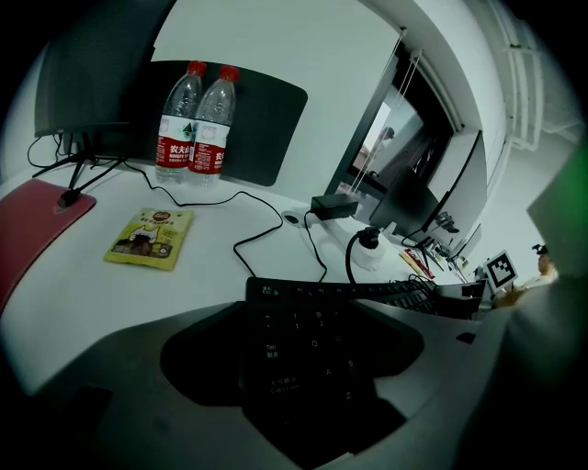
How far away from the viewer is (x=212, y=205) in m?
0.201

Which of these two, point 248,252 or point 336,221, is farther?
point 336,221

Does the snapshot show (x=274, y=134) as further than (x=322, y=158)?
No

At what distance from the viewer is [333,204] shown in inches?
10.08

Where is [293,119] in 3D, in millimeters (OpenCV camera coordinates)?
(-6, -244, 245)

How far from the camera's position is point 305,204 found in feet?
1.246

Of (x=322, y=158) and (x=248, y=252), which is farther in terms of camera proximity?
(x=322, y=158)

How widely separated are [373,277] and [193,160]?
365mm

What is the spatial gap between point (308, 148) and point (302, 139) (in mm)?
38

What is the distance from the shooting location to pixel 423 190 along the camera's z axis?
40.8cm

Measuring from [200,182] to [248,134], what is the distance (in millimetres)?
139

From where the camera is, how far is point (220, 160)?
0.704 feet

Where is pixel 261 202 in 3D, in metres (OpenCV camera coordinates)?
(-0.072, -0.066, 0.276)

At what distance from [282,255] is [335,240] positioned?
136mm

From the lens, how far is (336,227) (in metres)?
0.276

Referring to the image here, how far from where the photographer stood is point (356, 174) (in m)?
0.696

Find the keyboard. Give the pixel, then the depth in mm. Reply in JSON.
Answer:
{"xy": [308, 330], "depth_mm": 95}

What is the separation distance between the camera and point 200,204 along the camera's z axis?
18.8 centimetres
